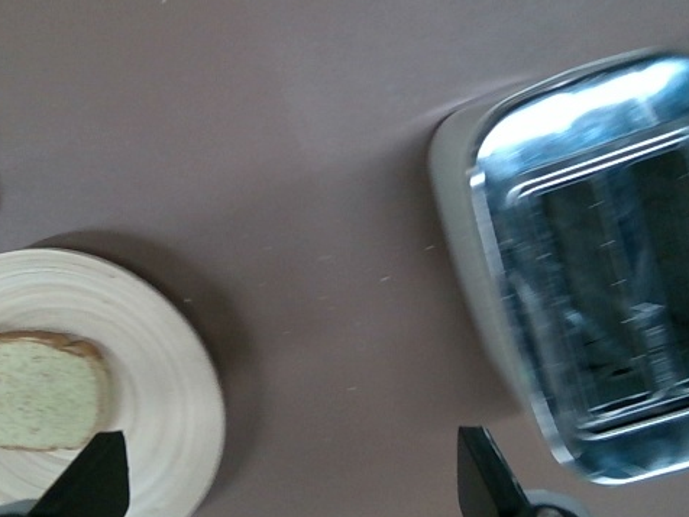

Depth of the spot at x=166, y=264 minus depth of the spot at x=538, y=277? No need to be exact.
18 centimetres
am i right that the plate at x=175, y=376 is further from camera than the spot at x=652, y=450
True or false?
true
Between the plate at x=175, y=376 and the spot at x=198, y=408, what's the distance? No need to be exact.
4 centimetres
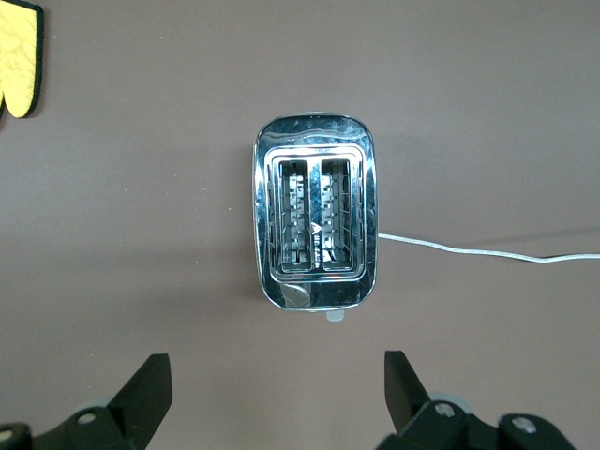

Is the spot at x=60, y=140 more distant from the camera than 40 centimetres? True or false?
true
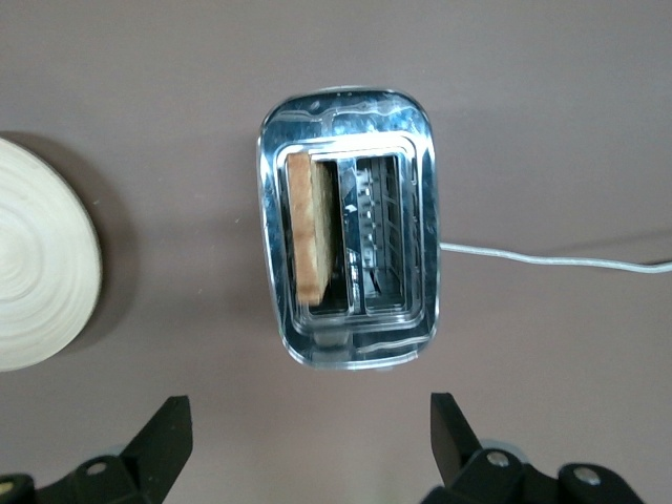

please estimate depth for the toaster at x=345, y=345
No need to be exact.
37 centimetres
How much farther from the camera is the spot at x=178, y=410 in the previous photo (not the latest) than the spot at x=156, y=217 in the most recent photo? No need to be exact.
14 centimetres
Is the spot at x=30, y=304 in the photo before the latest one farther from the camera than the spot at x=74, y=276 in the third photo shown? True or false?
true
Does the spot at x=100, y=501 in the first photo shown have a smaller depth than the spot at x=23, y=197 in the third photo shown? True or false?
true
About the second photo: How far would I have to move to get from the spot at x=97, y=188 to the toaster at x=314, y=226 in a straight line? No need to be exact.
41 centimetres
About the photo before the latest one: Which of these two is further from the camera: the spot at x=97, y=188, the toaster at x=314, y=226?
the spot at x=97, y=188
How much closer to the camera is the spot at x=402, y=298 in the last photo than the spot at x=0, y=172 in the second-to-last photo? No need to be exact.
23 centimetres
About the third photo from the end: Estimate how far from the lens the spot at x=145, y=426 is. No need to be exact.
52 centimetres
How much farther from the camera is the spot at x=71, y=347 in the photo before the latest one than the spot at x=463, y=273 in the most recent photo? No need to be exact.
10 centimetres
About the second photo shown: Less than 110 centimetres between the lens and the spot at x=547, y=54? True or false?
true
